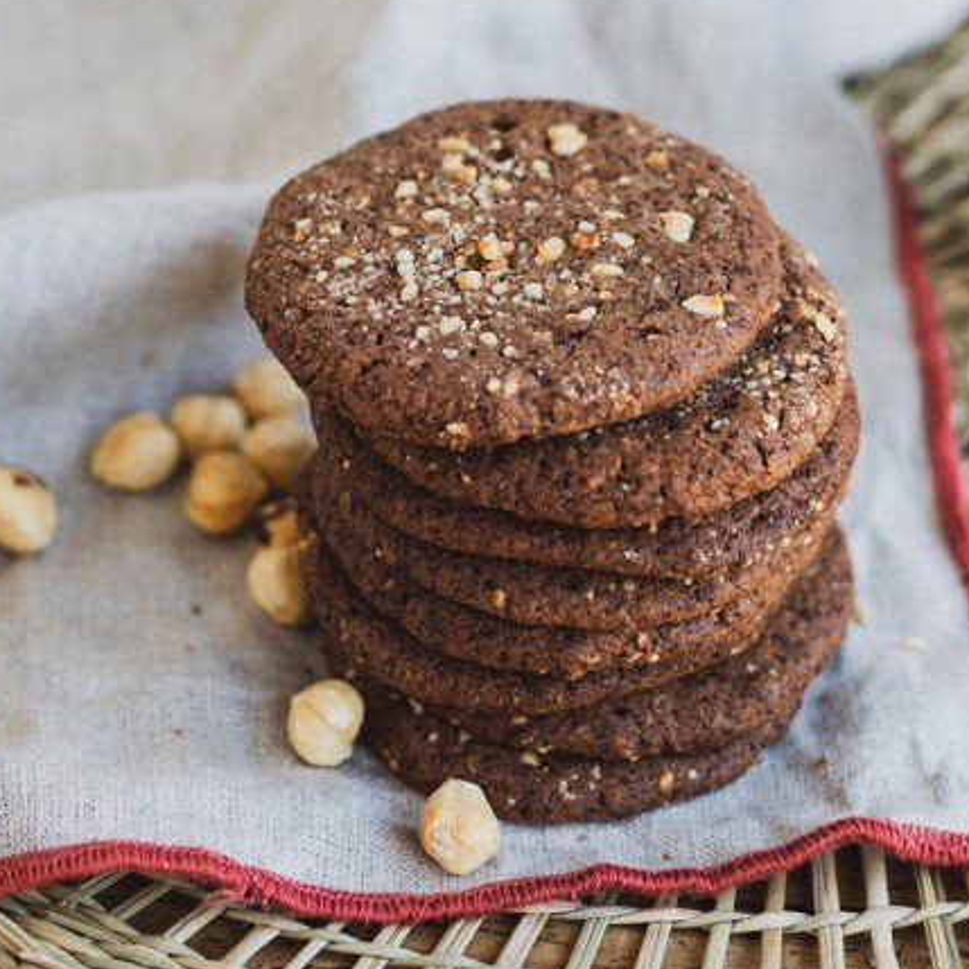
dist the chocolate cookie near (x=513, y=272) to the peeled hazelnut near (x=459, y=827), in centimeters? Digits only.
7.9
So is the peeled hazelnut near (x=459, y=827) further from the camera than 19 cm, would you say?
Yes.
Is the spot at pixel (x=875, y=159) farther from the camera than the spot at pixel (x=915, y=667), or is it the other way around?
spot at pixel (x=875, y=159)
I'd like to know how much farther the spot at pixel (x=129, y=138) is than the spot at pixel (x=459, y=741) from where the camera is. I need it in centimeters. Digits only.
11.6
The stack of cookies — depth, in centimeters? Digits only.
39.2
Give the depth of the chocolate cookie near (x=513, y=272) relative to the camera. I need it in centimeters. Digits only.
41.0
Find the distance between the spot at pixel (x=129, y=138) and the stack of cookies near (x=559, y=455). I need it in centimeters. Digits only.
17.5
